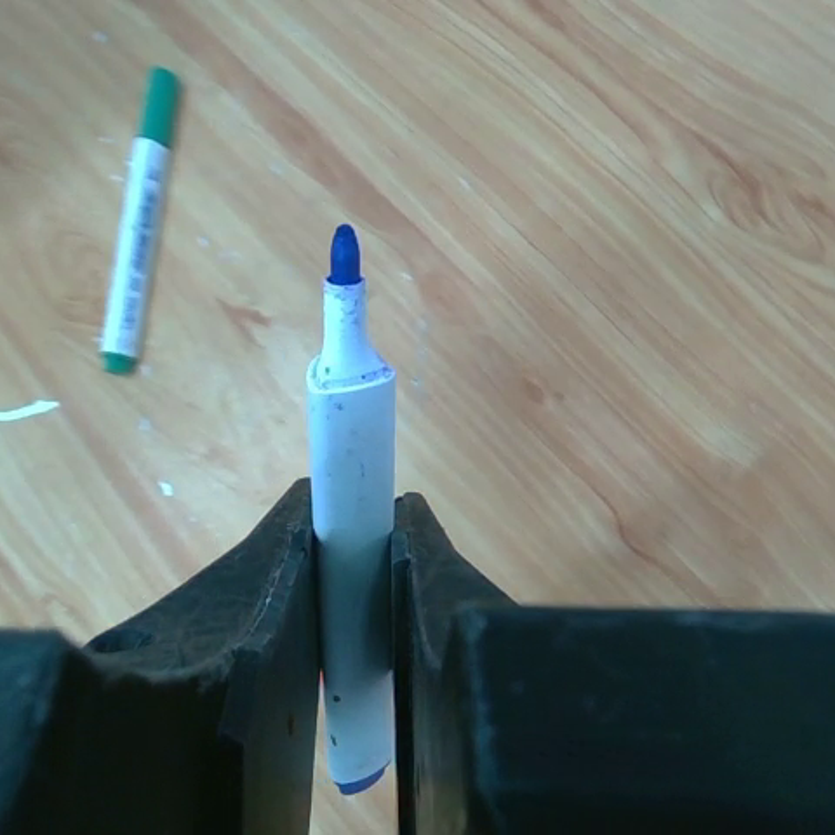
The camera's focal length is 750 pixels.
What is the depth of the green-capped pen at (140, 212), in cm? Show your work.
Real size ≈ 12.4 cm
Opposite edges: (116, 373), (162, 69)
Apparent size = sqrt((162 - 116)^2 + (373 - 69)^2) = 307 px
Depth = focal length * real size / apparent size = 750 * 12.4 / 307 = 30.3 cm
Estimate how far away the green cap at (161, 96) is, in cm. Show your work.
Real size ≈ 3.1 cm
Opposite edges: (154, 142), (166, 69)
Apparent size = sqrt((166 - 154)^2 + (142 - 69)^2) = 74 px
Depth = focal length * real size / apparent size = 750 * 3.1 / 74 = 31.4 cm
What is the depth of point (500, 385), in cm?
26.5
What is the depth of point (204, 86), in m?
0.30
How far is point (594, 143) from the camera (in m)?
0.27
